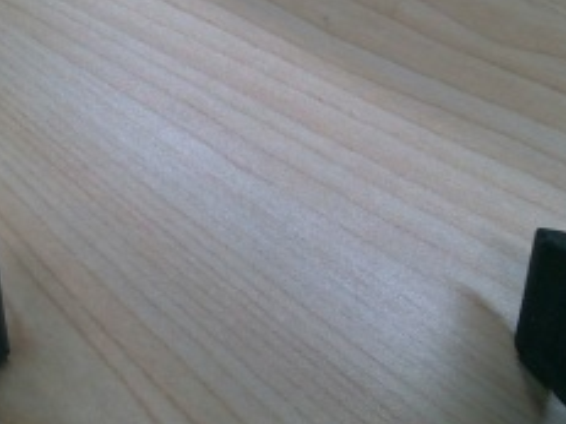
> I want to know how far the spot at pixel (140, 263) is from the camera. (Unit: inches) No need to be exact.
The depth is 4 inches.
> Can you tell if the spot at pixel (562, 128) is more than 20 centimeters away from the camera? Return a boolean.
false
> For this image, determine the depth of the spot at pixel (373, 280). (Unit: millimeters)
The depth is 106 millimeters.
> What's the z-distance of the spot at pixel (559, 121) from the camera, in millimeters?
The camera is 130 millimeters from the spot at pixel (559, 121).
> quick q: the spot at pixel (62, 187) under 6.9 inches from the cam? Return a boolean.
true
